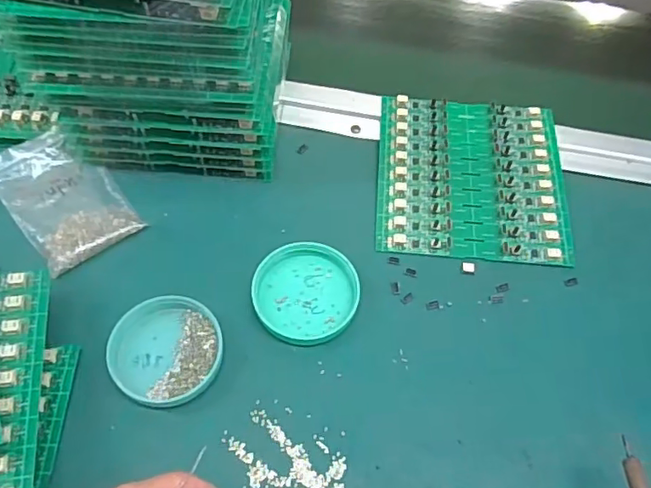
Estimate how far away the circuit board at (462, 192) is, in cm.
40.9
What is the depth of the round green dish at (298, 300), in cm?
35.4
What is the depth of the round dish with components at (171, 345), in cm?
32.9
